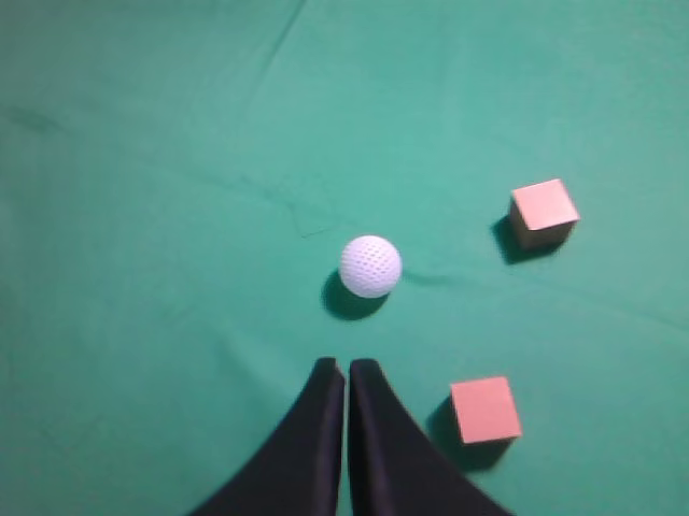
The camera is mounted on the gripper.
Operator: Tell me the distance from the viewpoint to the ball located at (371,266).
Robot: approx. 32.6cm
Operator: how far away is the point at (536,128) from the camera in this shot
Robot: approx. 40.9cm
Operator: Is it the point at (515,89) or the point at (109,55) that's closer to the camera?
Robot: the point at (515,89)
